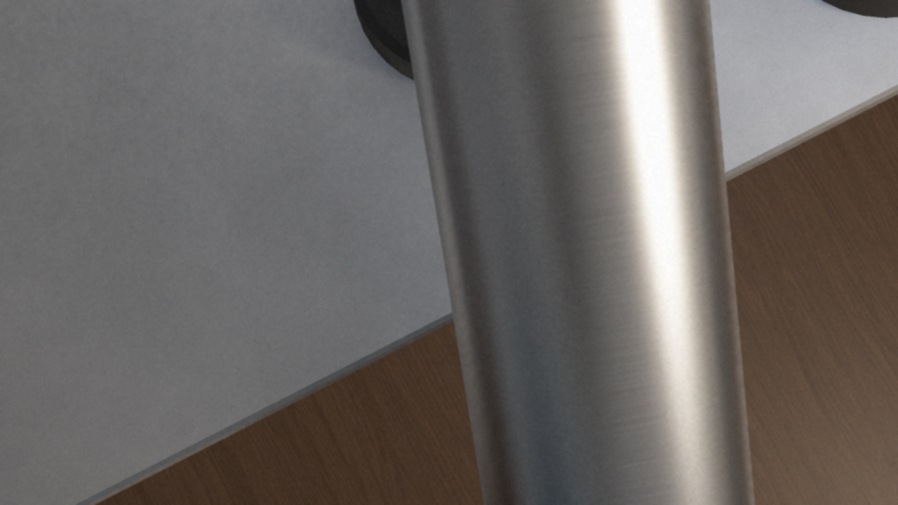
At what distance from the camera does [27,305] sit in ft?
1.742

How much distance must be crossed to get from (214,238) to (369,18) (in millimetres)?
107

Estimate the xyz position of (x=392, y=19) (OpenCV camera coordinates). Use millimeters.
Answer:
(-21, -88, 508)

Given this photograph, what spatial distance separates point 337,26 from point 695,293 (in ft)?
1.133

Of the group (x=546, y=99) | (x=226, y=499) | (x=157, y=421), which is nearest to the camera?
(x=546, y=99)

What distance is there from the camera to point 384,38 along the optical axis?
1.671 ft

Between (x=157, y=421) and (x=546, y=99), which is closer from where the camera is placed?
(x=546, y=99)

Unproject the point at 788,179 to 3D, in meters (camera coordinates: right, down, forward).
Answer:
(0.370, -0.079, 1.464)

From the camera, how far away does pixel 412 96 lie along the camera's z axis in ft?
1.772

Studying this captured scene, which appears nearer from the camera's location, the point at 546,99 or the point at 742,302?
the point at 546,99

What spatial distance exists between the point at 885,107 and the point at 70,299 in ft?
3.759

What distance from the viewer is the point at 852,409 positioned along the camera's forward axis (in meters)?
1.436

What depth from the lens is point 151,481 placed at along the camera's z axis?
4.693ft

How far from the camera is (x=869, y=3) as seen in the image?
52.5 centimetres

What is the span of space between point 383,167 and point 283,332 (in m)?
0.077

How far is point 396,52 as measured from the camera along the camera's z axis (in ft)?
1.672

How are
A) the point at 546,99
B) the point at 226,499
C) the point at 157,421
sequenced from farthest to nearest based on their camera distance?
the point at 226,499
the point at 157,421
the point at 546,99

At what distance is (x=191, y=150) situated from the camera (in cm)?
53.8

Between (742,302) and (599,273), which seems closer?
(599,273)

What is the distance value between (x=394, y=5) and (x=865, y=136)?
1.073m

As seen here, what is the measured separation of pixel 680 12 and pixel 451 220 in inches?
2.03

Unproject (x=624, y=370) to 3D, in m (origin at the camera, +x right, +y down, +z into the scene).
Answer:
(0.029, 0.020, 0.223)

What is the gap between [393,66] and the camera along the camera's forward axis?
0.536 metres
